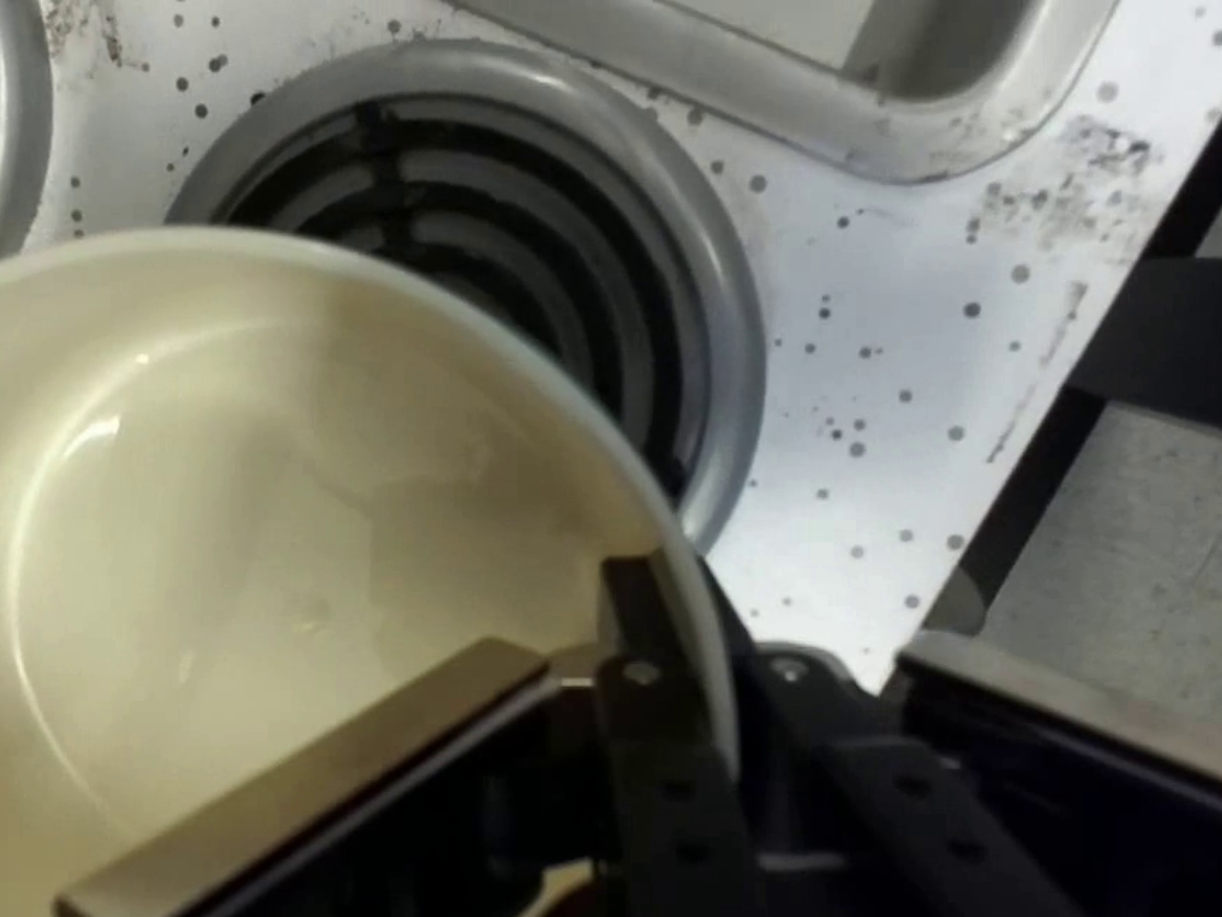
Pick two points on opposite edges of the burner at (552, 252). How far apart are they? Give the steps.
True size ≈ 11.0 cm
Edges: (276, 88), (762, 377)
Size in the image = sqrt((762 - 276)^2 + (377 - 88)^2) = 565 px
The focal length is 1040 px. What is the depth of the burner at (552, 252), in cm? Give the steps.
Distance = focal length * true size / size in the image = 1040 * 11.0 / 565 = 20.2 cm
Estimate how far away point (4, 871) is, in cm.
17.0
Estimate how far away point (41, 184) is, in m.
0.229
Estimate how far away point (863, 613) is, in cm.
21.9
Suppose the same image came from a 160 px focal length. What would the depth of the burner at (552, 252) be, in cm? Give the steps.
Distance = focal length * true size / size in the image = 160 * 11.0 / 565 = 3.1 cm
